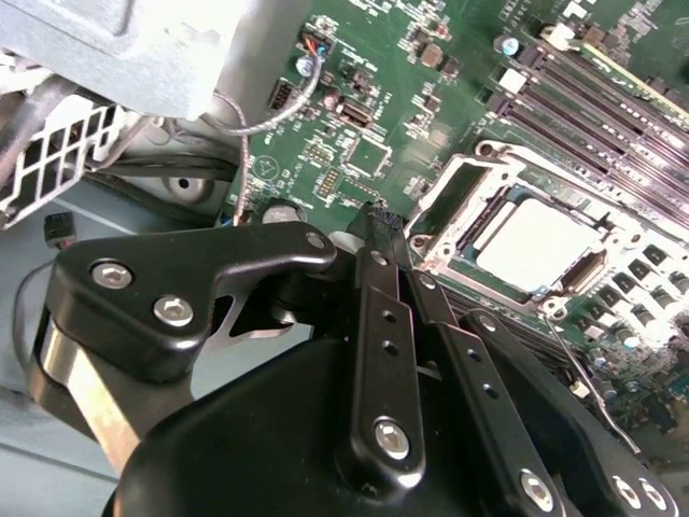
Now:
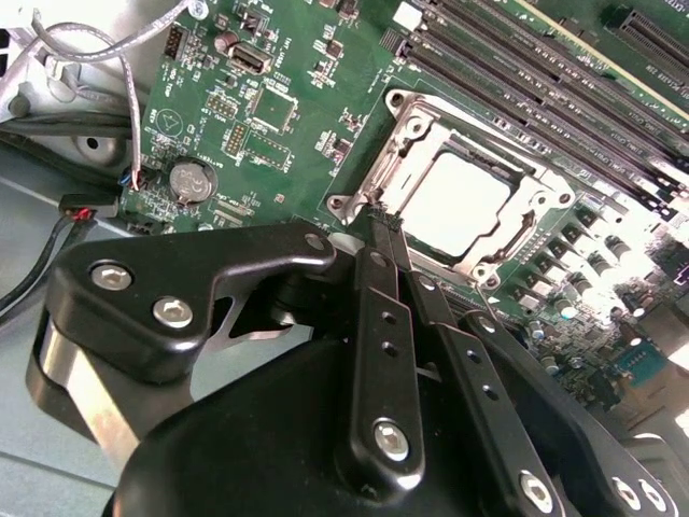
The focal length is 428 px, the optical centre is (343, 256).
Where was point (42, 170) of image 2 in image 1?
[133, 208]
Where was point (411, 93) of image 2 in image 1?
[500, 143]
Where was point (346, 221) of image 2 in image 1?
[427, 258]
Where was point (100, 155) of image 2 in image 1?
[189, 194]
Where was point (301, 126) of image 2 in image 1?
[393, 172]
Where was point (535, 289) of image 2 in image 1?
[601, 320]
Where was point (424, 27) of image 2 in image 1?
[525, 89]
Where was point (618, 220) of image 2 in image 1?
[684, 257]
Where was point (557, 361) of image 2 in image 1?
[613, 385]
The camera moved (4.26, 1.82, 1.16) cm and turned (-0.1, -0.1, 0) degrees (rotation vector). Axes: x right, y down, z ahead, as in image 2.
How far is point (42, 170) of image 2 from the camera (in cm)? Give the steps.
Match in image 1: (133, 208)
Lens distortion: small
Without the rotation = (133, 208) rotated by (0.1, 0.1, 0) degrees = (134, 207)
Parallax in x = 134 - 42 = 92 px
Pixels from centre = 134 - 343 = -209 px
Depth = (focal length · move right - pixels from centre · move ahead) / parallax = (428 · 4.26 - (-209) · 1.16) / 92 = (1823.28 - (-242.44)) / 92 = 2065.72 / 92 = 22.5 cm
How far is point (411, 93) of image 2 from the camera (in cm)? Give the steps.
Match in image 1: (500, 143)
Lens distortion: small
Without the rotation = (500, 143) rotated by (0.1, 0.1, 0) degrees = (501, 142)
Parallax in x = 501 - 411 = 90 px
Pixels from centre = 501 - 343 = 158 px
Depth = (focal length · move right - pixels from centre · move ahead) / parallax = (428 · 4.26 - 158 · 1.16) / 90 = (1823.28 - 183.28) / 90 = 1640 / 90 = 18.2 cm
